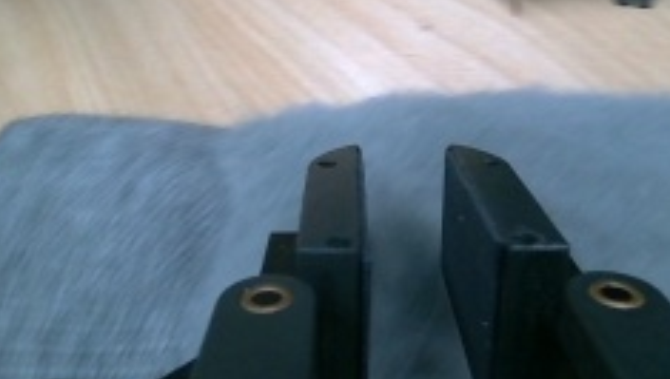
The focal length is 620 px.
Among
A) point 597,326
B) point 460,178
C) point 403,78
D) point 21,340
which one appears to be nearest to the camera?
point 597,326

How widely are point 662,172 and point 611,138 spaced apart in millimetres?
16

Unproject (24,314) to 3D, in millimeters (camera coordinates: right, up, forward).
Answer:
(-69, -28, 141)

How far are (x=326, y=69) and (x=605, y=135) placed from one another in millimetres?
81

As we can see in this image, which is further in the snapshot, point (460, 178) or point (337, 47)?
point (337, 47)

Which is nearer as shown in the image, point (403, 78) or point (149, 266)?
point (149, 266)

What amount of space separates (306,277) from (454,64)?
124 mm

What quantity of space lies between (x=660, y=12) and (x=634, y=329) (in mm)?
157

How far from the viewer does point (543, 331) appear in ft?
0.25

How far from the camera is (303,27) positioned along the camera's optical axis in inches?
7.73

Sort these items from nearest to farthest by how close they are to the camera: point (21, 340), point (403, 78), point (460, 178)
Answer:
1. point (460, 178)
2. point (21, 340)
3. point (403, 78)

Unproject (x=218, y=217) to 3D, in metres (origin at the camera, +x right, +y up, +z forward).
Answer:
(-0.026, -0.006, 0.142)

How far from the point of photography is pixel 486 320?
80 millimetres

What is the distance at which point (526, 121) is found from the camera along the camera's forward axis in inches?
6.43

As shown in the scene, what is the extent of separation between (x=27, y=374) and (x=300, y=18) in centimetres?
12.7

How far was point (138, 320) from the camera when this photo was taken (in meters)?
0.12

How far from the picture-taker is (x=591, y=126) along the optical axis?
16.2 centimetres

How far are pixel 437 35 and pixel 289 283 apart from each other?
0.14 m

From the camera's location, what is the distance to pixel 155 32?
0.20 meters

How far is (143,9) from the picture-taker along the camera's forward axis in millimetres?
207

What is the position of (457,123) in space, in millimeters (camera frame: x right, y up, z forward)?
(33, 18, 164)

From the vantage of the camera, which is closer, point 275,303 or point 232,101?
point 275,303

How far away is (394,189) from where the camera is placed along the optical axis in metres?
0.15
